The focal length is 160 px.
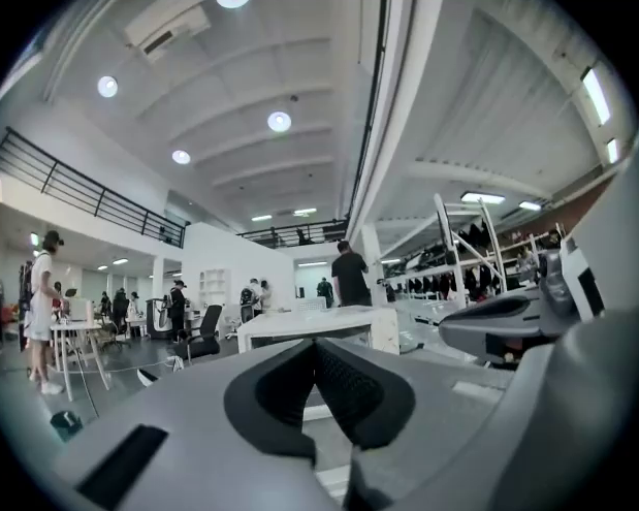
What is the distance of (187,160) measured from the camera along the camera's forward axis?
311.3cm

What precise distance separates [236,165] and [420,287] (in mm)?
6224

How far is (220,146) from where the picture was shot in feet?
12.076

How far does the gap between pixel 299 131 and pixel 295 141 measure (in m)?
0.383

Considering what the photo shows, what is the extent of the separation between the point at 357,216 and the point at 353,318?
3175mm

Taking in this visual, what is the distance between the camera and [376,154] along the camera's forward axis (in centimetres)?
168.1

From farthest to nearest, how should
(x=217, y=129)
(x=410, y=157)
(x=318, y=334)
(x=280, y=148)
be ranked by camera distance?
(x=280, y=148) → (x=217, y=129) → (x=410, y=157) → (x=318, y=334)

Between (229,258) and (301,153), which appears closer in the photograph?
(229,258)

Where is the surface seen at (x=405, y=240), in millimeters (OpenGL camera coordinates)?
(998, 184, -1691)

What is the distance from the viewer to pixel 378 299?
267.3 cm

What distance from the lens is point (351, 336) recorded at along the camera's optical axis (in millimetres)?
404

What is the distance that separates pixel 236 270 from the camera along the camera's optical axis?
3.734 metres

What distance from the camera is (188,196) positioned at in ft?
14.150

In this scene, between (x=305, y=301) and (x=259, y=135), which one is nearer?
(x=305, y=301)

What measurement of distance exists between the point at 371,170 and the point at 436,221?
1230mm

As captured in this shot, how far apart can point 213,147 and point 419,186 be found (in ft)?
18.134

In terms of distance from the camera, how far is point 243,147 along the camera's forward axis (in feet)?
12.940

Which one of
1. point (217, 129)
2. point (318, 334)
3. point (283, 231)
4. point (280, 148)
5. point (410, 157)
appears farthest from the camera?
point (283, 231)

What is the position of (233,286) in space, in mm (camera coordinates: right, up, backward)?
(-2190, -790, -3629)

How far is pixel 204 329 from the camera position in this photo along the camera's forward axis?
159.2cm

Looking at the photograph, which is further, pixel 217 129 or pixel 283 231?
pixel 283 231

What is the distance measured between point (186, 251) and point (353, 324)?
17.486ft

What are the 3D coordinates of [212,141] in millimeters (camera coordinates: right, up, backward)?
(-3149, 3413, -3460)
